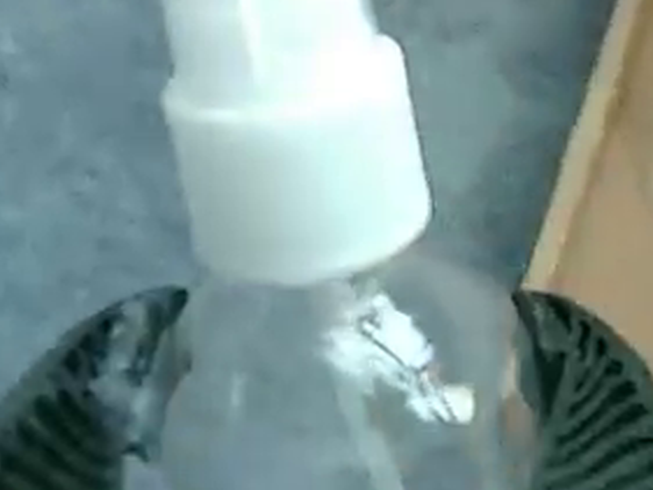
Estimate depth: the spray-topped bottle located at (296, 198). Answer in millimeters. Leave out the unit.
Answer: 98
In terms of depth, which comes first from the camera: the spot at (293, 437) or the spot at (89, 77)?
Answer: spot at (293, 437)
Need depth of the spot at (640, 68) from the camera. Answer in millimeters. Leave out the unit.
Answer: 278
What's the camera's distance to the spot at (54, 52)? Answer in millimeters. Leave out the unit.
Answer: 317
